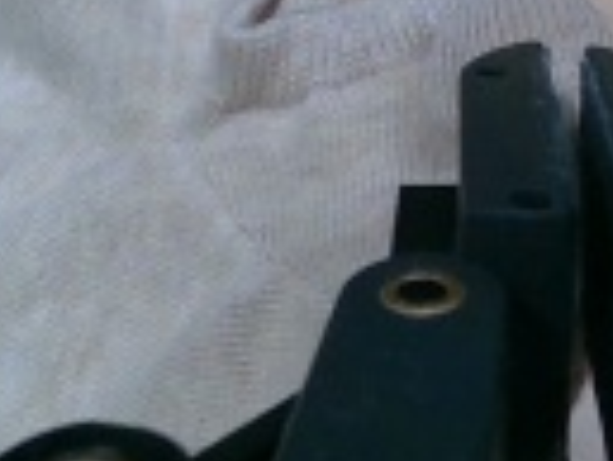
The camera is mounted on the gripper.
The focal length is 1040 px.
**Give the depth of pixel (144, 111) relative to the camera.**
133 mm

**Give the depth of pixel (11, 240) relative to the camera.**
123 mm

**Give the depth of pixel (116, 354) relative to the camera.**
109 mm

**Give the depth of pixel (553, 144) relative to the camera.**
85 mm

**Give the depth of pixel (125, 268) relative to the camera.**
114 mm

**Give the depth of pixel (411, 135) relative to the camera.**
106 mm

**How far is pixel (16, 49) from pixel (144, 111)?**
21 mm

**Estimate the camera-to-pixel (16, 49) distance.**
140 mm

